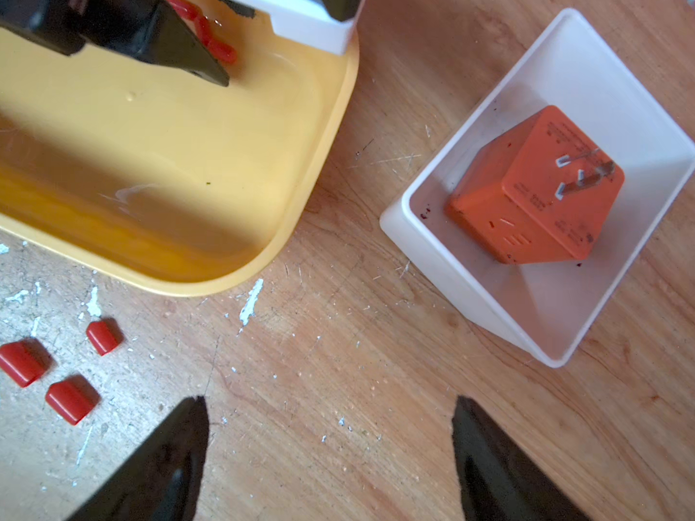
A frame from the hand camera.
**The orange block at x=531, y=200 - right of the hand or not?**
Yes

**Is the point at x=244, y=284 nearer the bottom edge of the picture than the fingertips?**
No.

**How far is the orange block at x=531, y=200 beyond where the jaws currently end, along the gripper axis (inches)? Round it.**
Approx. 4 inches.

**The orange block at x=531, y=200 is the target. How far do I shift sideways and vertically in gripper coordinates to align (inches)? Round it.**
4 inches to the right, 1 inch up.

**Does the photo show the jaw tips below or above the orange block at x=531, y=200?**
The jaw tips appear below the orange block at x=531, y=200 in the photo.

